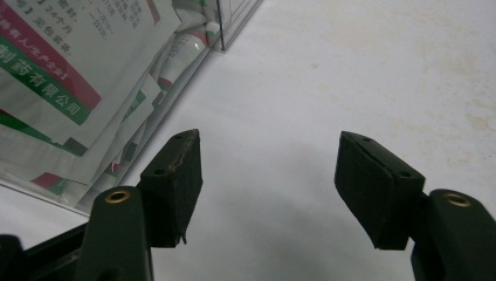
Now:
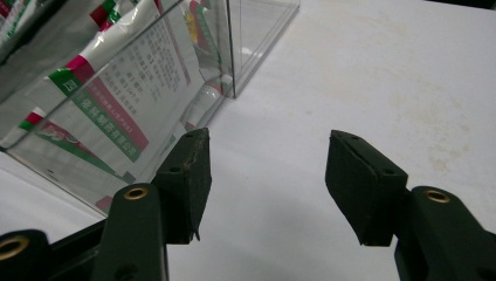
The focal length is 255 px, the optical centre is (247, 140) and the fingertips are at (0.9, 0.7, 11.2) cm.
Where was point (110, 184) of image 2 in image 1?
[45, 155]
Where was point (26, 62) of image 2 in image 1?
out of view
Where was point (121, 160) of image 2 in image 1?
[56, 122]
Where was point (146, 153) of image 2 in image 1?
[99, 114]
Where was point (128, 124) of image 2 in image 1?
[58, 67]
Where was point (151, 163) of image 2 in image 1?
[110, 127]
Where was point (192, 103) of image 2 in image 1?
[166, 52]
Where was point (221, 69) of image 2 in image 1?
[205, 14]
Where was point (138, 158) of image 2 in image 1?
[86, 120]
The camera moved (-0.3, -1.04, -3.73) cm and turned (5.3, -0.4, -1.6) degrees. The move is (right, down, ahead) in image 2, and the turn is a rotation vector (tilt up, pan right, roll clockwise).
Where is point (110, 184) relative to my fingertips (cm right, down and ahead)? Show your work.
Match in image 1: (45, 155)
Lens distortion: small
Corrected for the turn = (45, 155) rotated by (-5.3, 0.4, 1.6) degrees = (45, 173)
Shift in x = 45 - 110 = -65 px
Pixels from centre = 45 - 247 = -202 px
Depth = (focal length * move right - pixels from centre * move ahead) / shift = (255 * (-0.3) - (-202) * (-3.73)) / (-65) = (-76.5 - 753.46) / (-65) = -829.96 / (-65) = 12.8 cm
Right of the camera = (x - centre x) * depth / focal length = (110 - 247) * 12.8 / 255 = -6.9 cm
Down from the camera = (y - centre y) * depth / focal length = (184 - 140) * 12.8 / 255 = 2.2 cm
From the fingertips = (right, down, depth) - fingertips = (-6.9, 2.2, 12.8) - (0.9, 0.7, 11.2) = (-7.8, 1.5, 1.6) cm
Is that point where the fingertips would close? no
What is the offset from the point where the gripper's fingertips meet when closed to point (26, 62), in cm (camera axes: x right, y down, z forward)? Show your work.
Match in image 1: out of view, so can't triangulate
Depth ~ 9.7 cm
Right of the camera = (x - centre x) * depth / focal length = (26 - 247) * 9.7 / 255 = -8.4 cm
Down from the camera = (y - centre y) * depth / focal length = (62 - 140) * 9.7 / 255 = -3.0 cm
From the fingertips = (right, down, depth) - fingertips = (-8.4, -3.0, 9.7) - (0.9, 0.7, 11.2) = (-9.3, -3.7, -1.5) cm
Is that point where the fingertips would close? no
